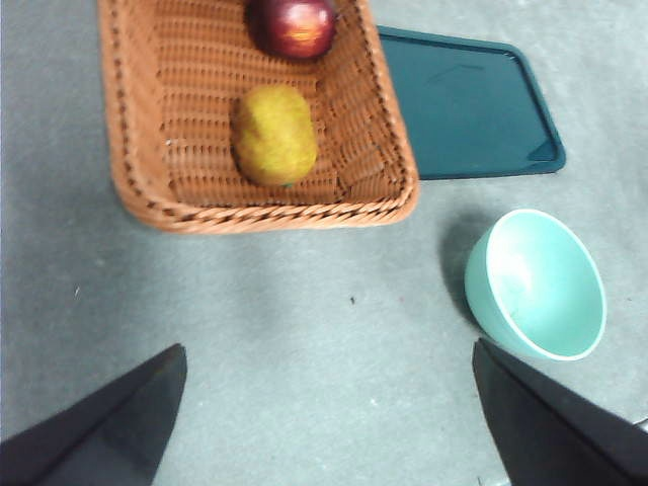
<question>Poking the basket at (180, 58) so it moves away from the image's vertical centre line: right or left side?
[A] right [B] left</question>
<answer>A</answer>
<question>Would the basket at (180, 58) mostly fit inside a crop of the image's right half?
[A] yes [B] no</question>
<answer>B</answer>
